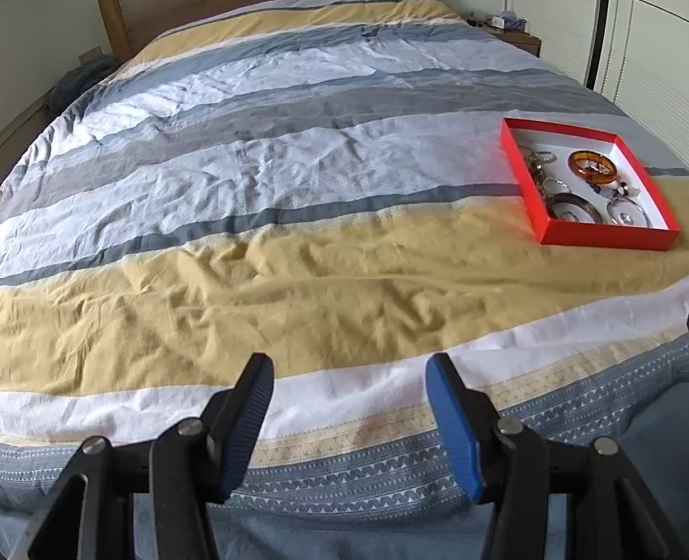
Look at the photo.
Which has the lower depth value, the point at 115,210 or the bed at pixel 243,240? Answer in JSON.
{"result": "bed at pixel 243,240"}
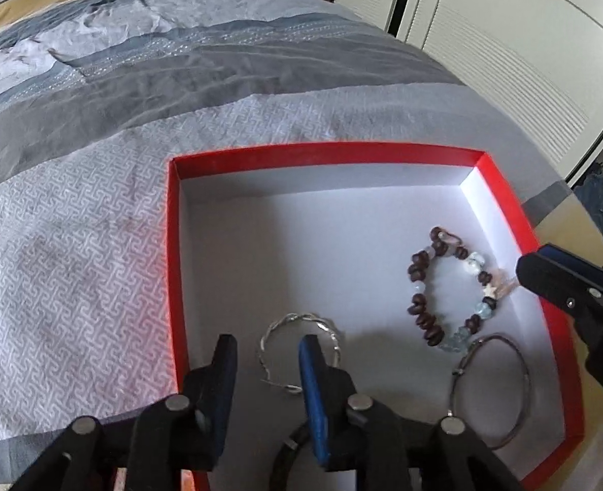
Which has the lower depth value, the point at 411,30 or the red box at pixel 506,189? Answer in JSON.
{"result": "red box at pixel 506,189"}
